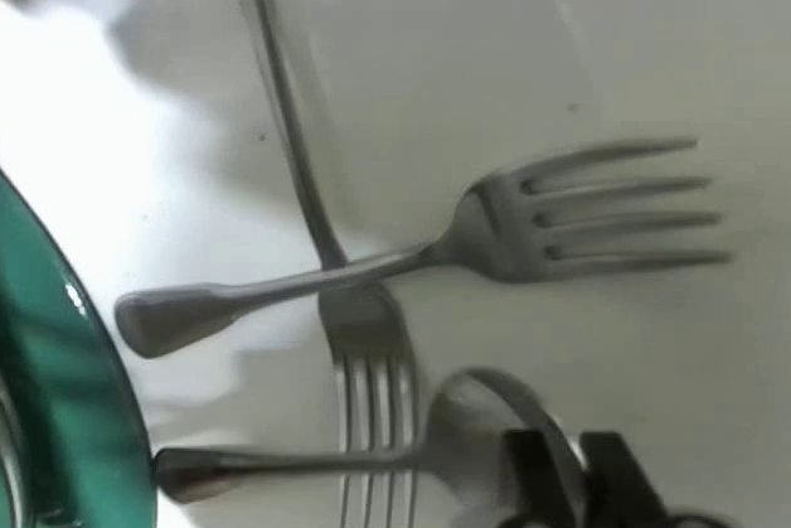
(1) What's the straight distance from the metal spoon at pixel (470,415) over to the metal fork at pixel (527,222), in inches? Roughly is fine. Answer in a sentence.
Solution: The distance from the metal spoon at pixel (470,415) to the metal fork at pixel (527,222) is 2 inches.
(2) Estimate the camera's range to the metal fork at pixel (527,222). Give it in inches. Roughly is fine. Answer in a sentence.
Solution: The metal fork at pixel (527,222) has a depth from the camera of 7 inches.
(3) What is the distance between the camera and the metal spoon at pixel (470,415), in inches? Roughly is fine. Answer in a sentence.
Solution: The z-distance from the camera to the metal spoon at pixel (470,415) is 8 inches.
